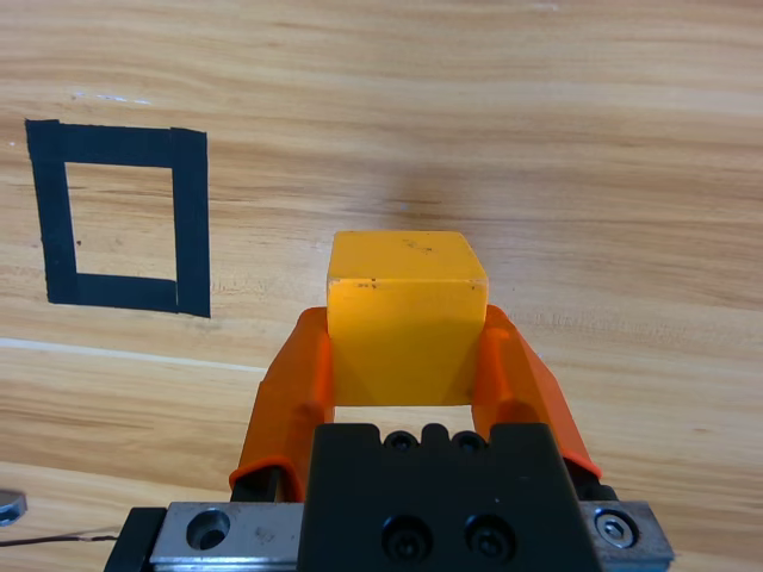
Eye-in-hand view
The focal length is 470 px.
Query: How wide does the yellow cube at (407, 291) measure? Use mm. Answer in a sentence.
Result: The yellow cube at (407, 291) is approximately 41 mm in width.
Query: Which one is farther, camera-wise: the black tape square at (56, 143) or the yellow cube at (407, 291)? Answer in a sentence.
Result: Checking the black tape square at (56, 143) against the yellow cube at (407, 291), the farther from the camera turns out to be the black tape square.
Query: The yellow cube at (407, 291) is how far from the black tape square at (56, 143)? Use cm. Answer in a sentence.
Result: distance from the black tape square at (56, 143) to the yellow cube at (407, 291) is roughly 24.0 cm
